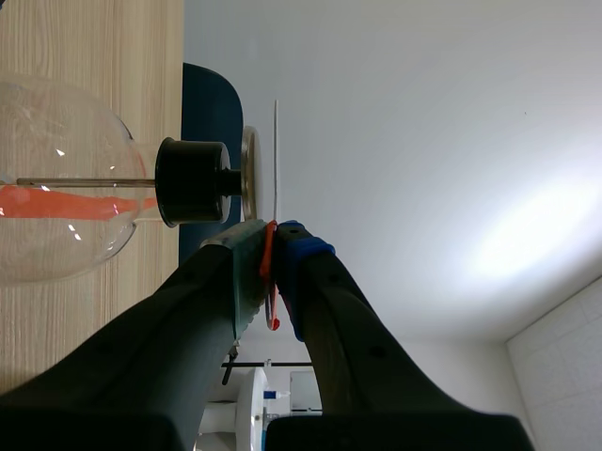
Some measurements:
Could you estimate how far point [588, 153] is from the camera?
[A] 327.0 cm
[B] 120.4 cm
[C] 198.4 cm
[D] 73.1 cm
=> [B]
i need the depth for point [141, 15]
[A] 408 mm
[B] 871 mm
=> [A]
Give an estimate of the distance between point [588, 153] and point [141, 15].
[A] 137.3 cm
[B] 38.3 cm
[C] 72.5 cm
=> [A]
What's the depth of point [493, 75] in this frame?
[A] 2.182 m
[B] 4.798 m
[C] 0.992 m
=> [C]
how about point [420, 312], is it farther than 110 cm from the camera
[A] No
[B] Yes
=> [B]
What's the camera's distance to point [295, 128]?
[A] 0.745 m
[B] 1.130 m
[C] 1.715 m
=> [B]
